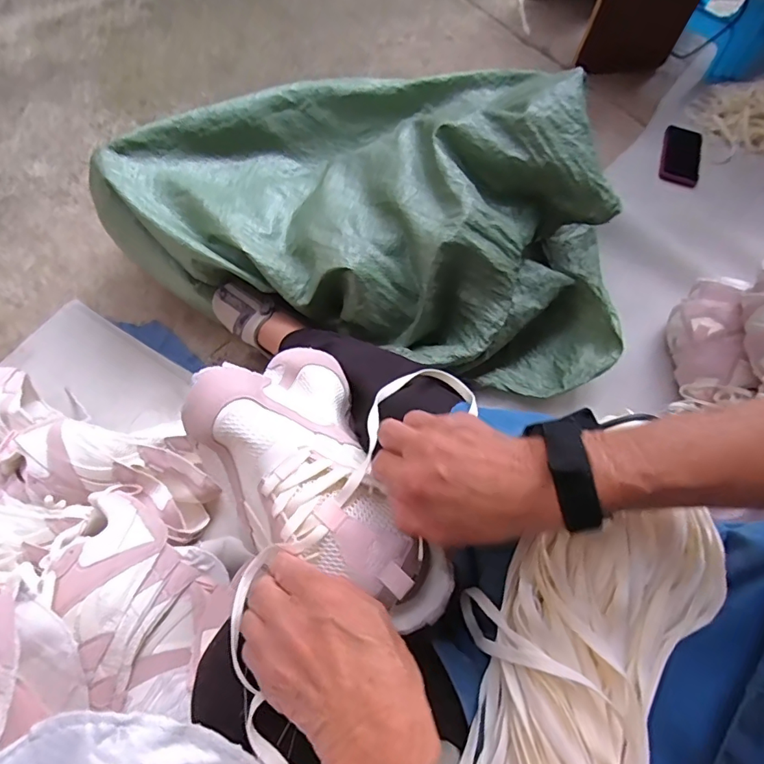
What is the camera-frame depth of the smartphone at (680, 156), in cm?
106.3
